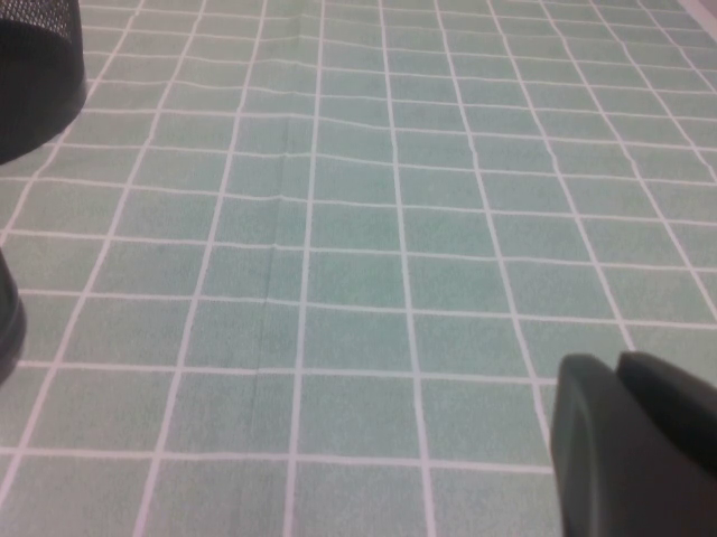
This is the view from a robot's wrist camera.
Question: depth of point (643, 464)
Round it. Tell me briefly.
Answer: Roughly 8 cm.

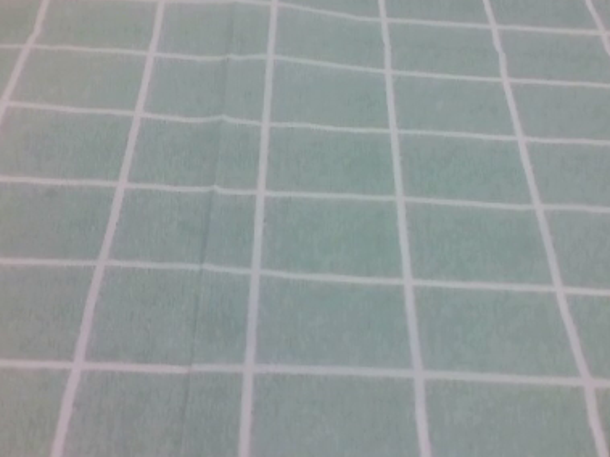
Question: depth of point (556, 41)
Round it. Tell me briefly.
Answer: Roughly 44 cm.

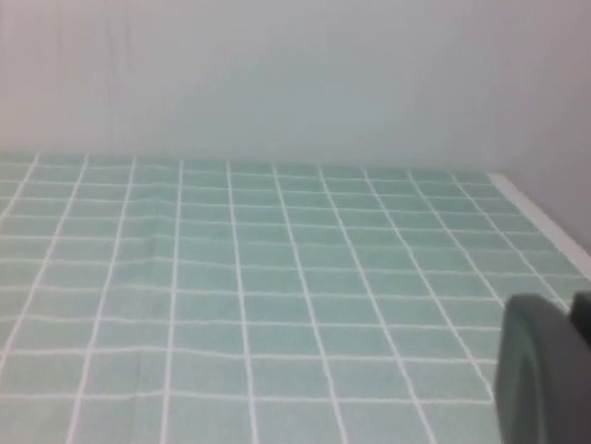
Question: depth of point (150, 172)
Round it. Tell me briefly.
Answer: Roughly 74 cm.

